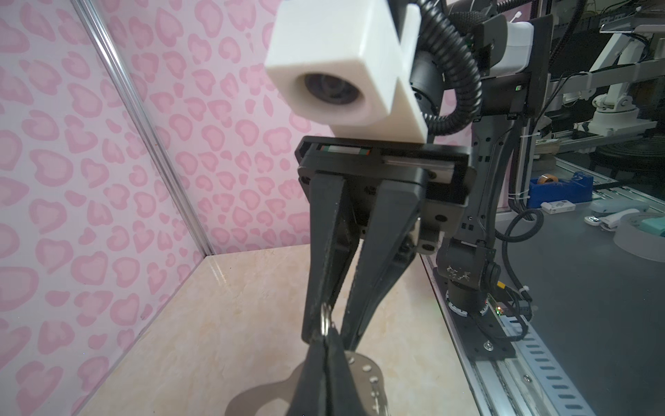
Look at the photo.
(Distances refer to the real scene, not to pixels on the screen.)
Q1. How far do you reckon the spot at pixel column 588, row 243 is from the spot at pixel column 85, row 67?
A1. About 124.1 cm

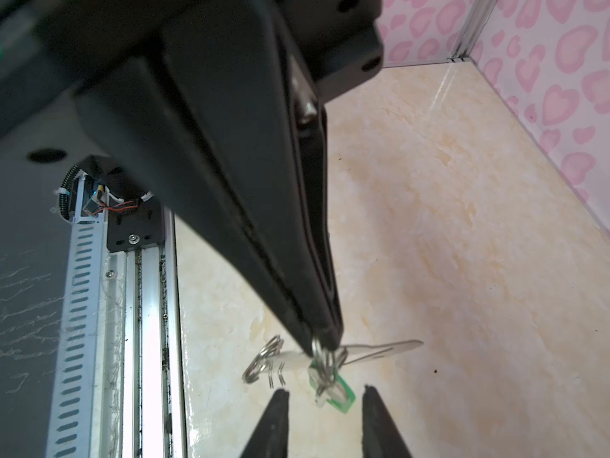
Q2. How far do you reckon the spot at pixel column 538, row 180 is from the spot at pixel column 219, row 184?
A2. About 65.4 cm

